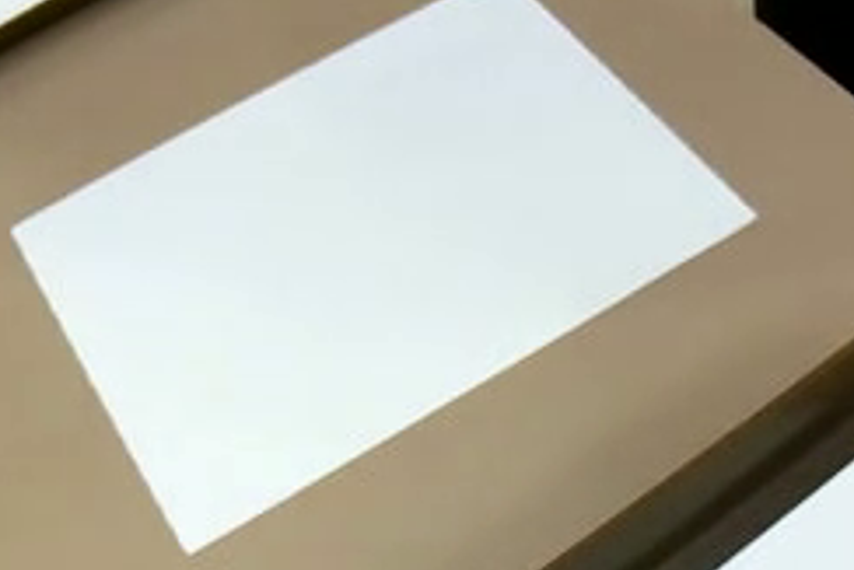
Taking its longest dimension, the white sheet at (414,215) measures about 29.1cm.
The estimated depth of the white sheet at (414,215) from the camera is 58.1cm.
